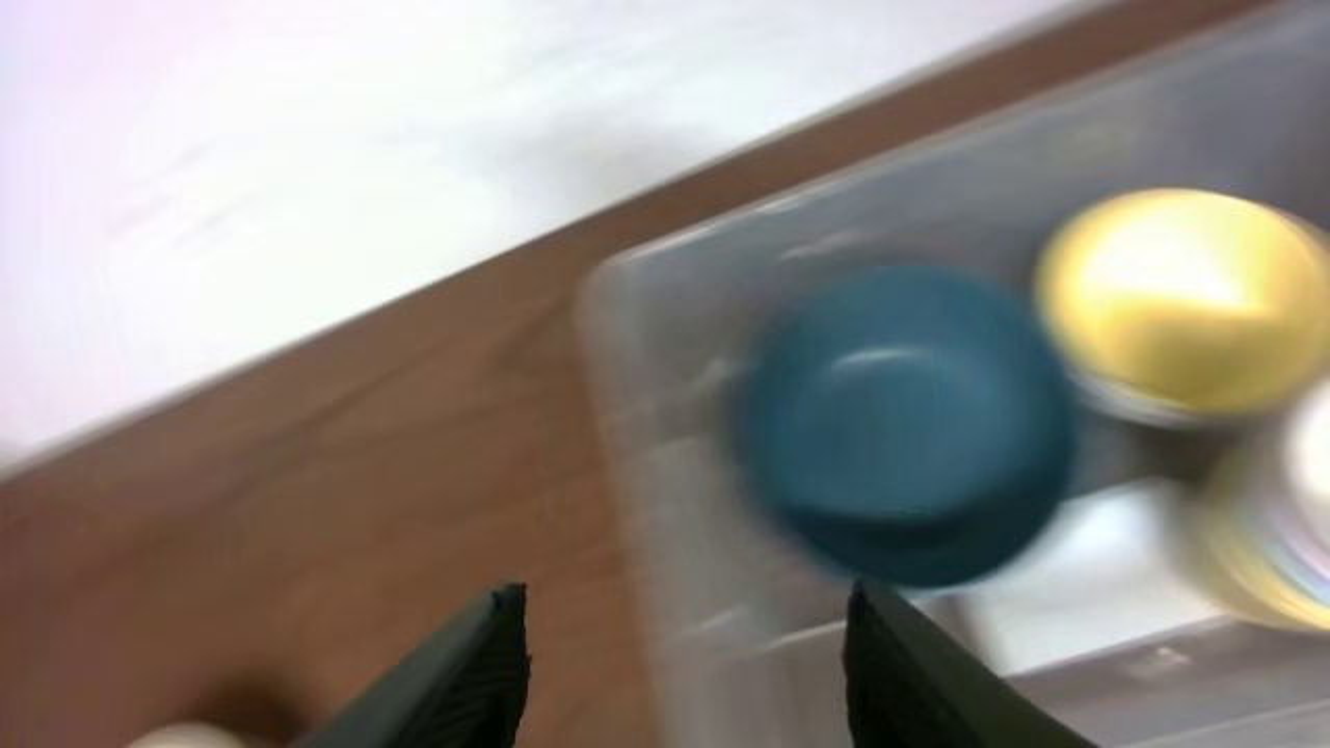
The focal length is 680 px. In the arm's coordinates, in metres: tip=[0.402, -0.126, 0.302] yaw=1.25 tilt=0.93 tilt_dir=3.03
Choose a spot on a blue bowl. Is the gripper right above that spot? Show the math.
Blue bowl: pixel (911, 422)
Where the gripper would land: (816, 678)
Error right in the picture ~ 0.062 m
Error up in the picture ~ 0.123 m
Picture right, in the arm's axes = (cos(yaw), sin(yaw)) = (cos(1.25), sin(1.25)) = (0.315, 0.949)
Picture up, in the arm's axes = (-sin(yaw), cos(yaw)) = (-0.949, 0.315)
Move = error right * picture right + error up * picture up = 0.062 * (0.315, 0.949) + 0.123 * (-0.949, 0.315) = (-0.097, 0.098) m
New position = tip + move = (0.402, -0.126) + (-0.097, 0.098) = (0.305, -0.028) m
Distance to move = sqrt((-0.097)**2 + 0.098**2) = 0.138 m
Lined up (within 0.02 m)? 0.138 >= 0.02, so no
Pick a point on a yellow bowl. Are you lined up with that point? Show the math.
Yellow bowl: pixel (1185, 291)
Where the gripper would land: (816, 678)
Error right in the picture ~ 0.210 m
Error up in the picture ~ 0.185 m
Picture right, in the arm's axes = (cos(yaw), sin(yaw)) = (cos(1.25), sin(1.25)) = (0.315, 0.949)
Picture up, in the arm's axes = (-sin(yaw), cos(yaw)) = (-0.949, 0.315)
Move = error right * picture right + error up * picture up = 0.210 * (0.315, 0.949) + 0.185 * (-0.949, 0.315) = (-0.109, 0.258) m
New position = tip + move = (0.402, -0.126) + (-0.109, 0.258) = (0.293, 0.132) m
Distance to move = sqrt((-0.109)**2 + 0.258**2) = 0.280 m
Lined up (within 0.02 m)? 0.280 >= 0.02, so no
